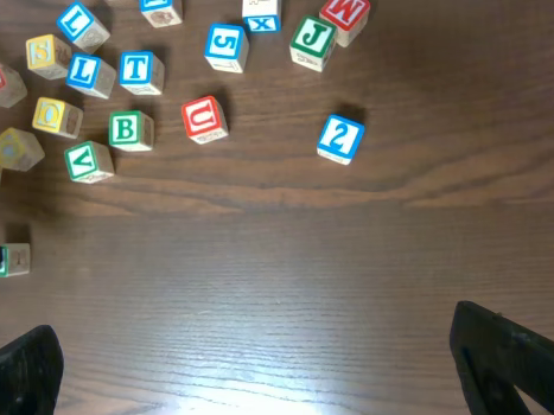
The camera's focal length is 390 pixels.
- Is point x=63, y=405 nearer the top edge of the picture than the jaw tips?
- No.
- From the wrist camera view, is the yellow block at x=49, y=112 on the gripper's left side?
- Yes
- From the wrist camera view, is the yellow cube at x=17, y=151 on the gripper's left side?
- Yes
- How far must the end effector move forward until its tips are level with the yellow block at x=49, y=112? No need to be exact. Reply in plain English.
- The remaining forward travel before the fingers are even with the yellow block at x=49, y=112 is 29 centimeters.
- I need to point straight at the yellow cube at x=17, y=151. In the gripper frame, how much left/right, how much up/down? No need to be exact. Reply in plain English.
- The alignment correction needed for the yellow cube at x=17, y=151 in the gripper's frame is 22 centimeters left and 3 centimeters down.
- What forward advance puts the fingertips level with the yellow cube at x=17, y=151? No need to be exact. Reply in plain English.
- For the fingertips to be even with the yellow cube at x=17, y=151, the arm must advance 28 centimeters.
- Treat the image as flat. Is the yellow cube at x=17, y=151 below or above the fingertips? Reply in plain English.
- The yellow cube at x=17, y=151 appears above the fingertips in the image.
